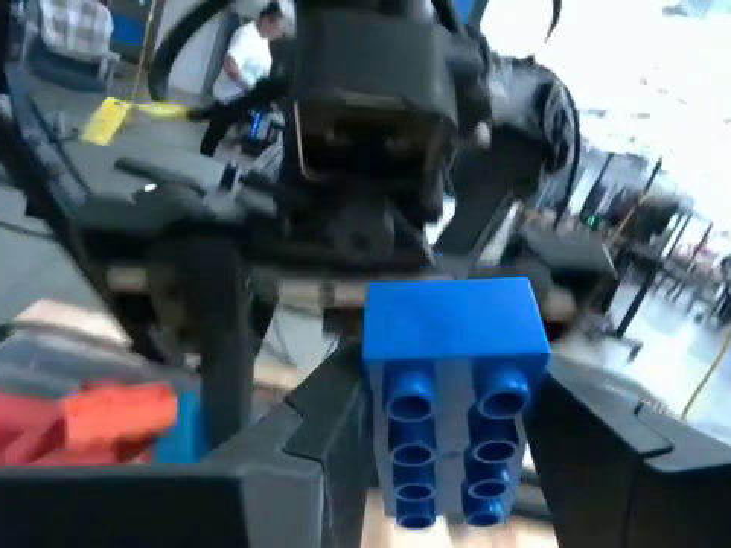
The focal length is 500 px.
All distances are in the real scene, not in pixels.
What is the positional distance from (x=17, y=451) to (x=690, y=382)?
15.893ft

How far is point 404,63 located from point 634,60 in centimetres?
503.3

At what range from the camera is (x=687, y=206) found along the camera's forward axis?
4.296 m

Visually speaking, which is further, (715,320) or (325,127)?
(715,320)

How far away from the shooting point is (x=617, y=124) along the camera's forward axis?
14.367ft

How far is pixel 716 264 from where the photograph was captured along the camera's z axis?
4351mm

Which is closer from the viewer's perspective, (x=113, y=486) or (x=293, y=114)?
(x=113, y=486)

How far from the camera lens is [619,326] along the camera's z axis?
456.3 cm

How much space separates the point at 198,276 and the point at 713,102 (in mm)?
5215

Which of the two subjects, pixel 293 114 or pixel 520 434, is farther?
pixel 293 114

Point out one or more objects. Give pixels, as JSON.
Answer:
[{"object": "clear tub", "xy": [44, 419]}]

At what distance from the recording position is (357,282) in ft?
0.600

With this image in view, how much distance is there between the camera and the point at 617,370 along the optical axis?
3821 millimetres

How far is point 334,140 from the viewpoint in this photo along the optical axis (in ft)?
0.521

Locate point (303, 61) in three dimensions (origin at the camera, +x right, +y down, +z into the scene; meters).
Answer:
(-0.018, -0.062, 0.146)

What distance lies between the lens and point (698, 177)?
13.936ft

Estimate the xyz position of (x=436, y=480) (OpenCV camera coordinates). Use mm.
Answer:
(16, 47, 111)

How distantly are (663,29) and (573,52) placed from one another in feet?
2.437
